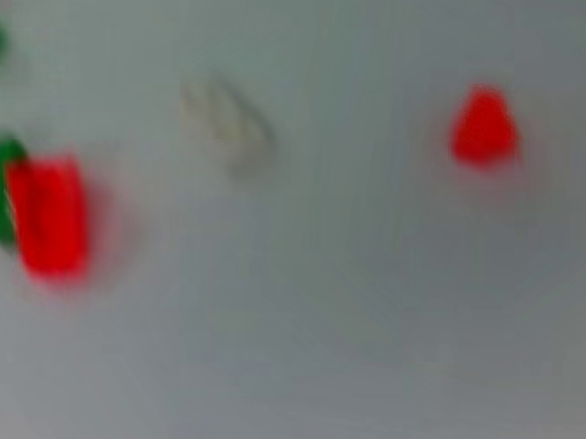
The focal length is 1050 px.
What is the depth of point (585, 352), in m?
0.263
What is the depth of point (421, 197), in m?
0.293
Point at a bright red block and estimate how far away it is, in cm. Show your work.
Location: (483, 136)
Edge pixels: (485, 86), (485, 166)
Apparent span = 166 - 86 = 80 px
Physical span ~ 2.2 cm
Depth = focal length * physical span / apparent span = 1050 * 2.2 / 80 = 28.9 cm
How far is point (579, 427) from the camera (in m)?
0.255
